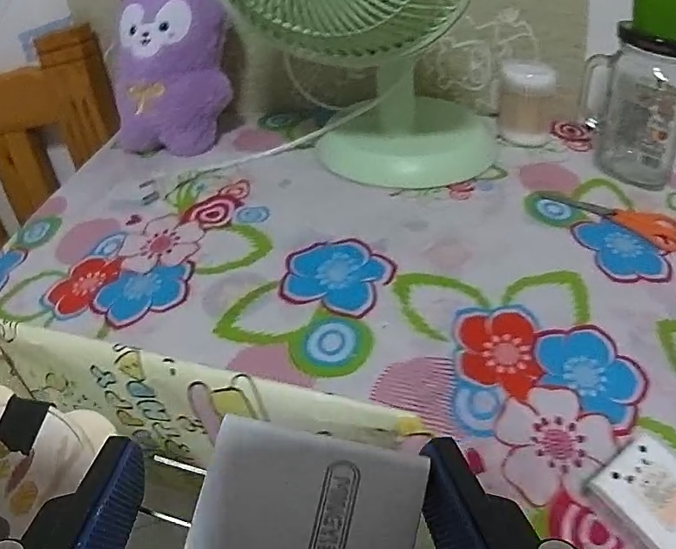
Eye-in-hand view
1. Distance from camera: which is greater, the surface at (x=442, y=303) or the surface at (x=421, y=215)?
The surface at (x=421, y=215)
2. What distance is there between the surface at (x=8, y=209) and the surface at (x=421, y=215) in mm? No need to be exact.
699 millimetres
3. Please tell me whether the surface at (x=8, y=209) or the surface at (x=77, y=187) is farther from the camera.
The surface at (x=8, y=209)
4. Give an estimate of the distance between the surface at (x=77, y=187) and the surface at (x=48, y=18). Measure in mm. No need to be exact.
266 millimetres
